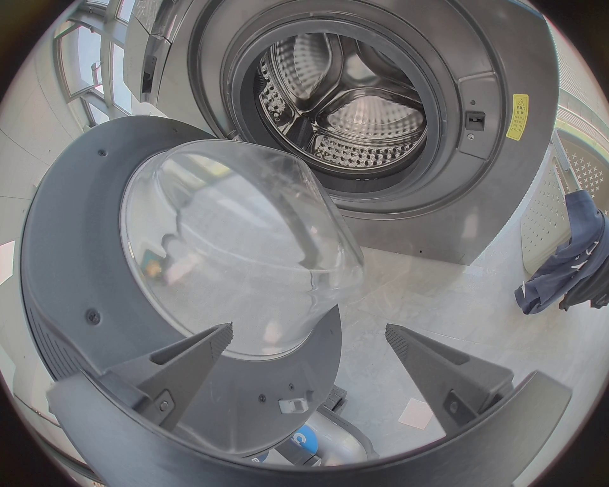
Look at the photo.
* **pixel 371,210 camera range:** 35.4 centimeters
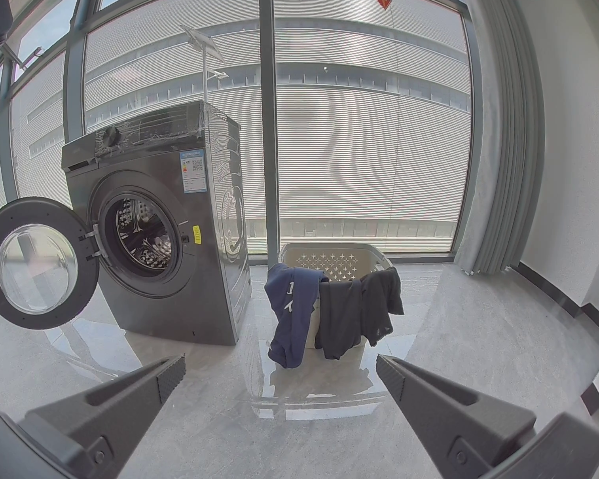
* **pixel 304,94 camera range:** 109.8 centimeters
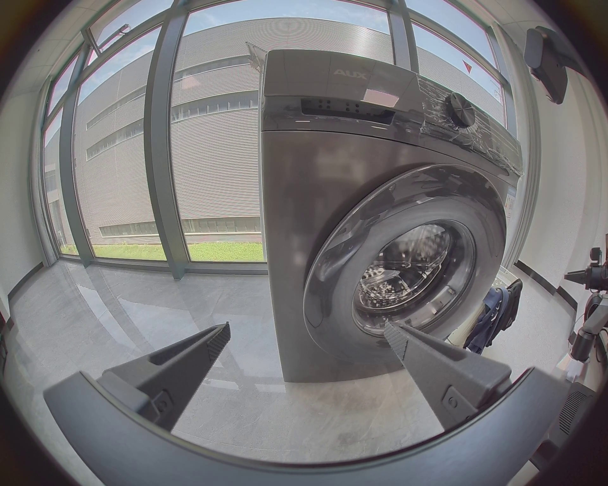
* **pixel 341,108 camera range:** 16.4 centimeters
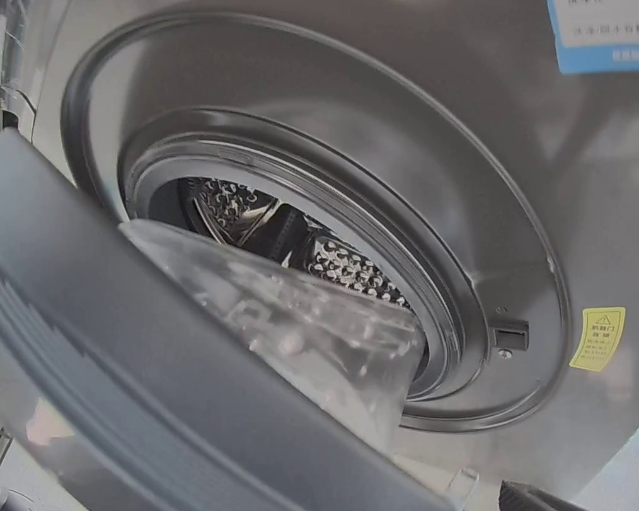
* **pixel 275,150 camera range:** 15.5 centimeters
